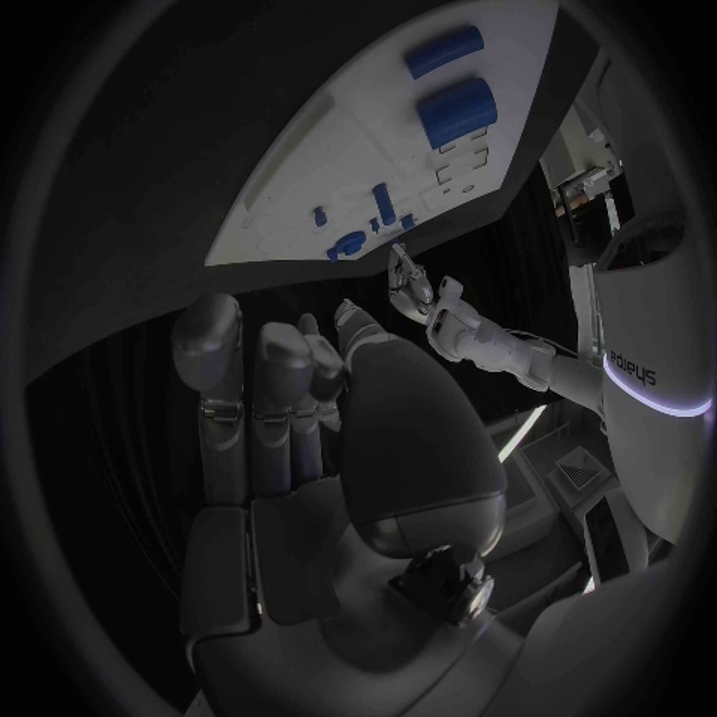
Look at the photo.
1. What distance is there between pixel <421, 229> and pixel <308, 145>?
A: 83 centimetres B: 44 centimetres
B
2. Tell me the distance from the viewpoint to pixel <308, 145>.
A: 28 centimetres B: 18 centimetres C: 11 centimetres D: 7 centimetres
C
3. How far away from the viewer does pixel <526, 287> sit?
A: 418 centimetres B: 217 centimetres C: 112 centimetres
C
4. Please report the distance between the lens and pixel <193, 202>.
A: 22 centimetres B: 12 centimetres
B
5. Between pixel <206, 168> and pixel <421, 229>, what's closest to the camera?
A: pixel <421, 229> B: pixel <206, 168>
B
6. Distance from pixel <179, 277> to pixel <193, 202>?
A: 23 centimetres B: 12 centimetres
B
7. distance from camera to pixel <341, 239>?
A: 80 centimetres B: 34 centimetres C: 52 centimetres D: 22 centimetres
B
